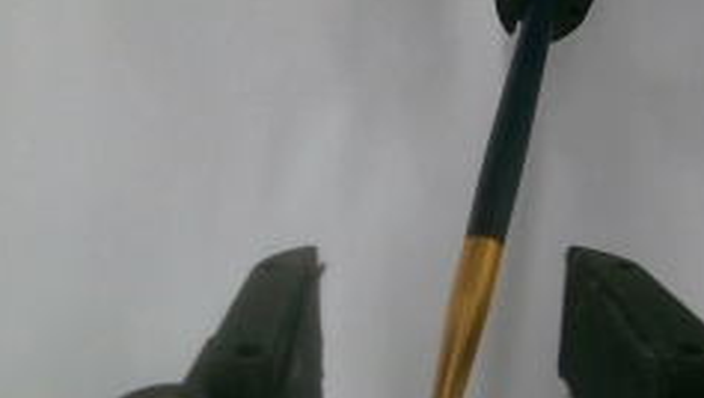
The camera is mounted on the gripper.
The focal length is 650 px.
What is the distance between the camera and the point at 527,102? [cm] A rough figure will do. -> Estimated at 14 cm.
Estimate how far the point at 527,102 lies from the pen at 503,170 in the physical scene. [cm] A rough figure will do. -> Just about 2 cm.
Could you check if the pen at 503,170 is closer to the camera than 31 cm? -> yes
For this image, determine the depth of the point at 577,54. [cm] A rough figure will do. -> 21 cm from the camera.
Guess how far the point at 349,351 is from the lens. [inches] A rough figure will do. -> I'd say 8 in.
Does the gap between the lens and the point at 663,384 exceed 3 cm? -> yes
